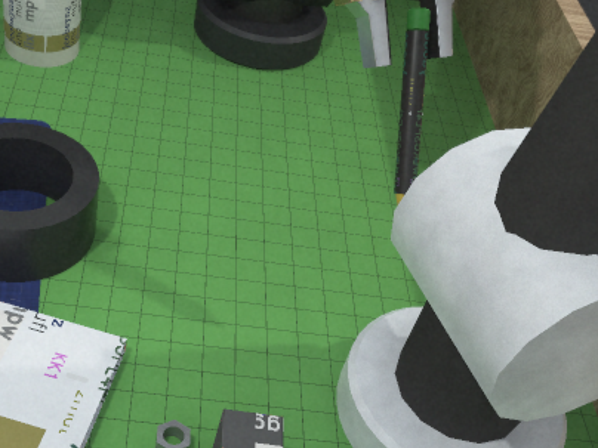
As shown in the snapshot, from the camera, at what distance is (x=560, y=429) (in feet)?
1.67

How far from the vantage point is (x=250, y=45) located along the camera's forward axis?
77.7 centimetres

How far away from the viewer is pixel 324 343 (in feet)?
1.85

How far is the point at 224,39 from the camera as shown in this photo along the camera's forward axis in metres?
0.78

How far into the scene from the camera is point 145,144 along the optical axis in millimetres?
679

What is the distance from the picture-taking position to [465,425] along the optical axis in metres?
0.48

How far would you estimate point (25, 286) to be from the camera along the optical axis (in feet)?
1.77

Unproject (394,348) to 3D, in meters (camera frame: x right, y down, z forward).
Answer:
(0.059, 0.078, 0.528)

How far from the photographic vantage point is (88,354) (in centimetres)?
49.5

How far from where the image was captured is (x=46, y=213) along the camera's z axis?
1.724 ft
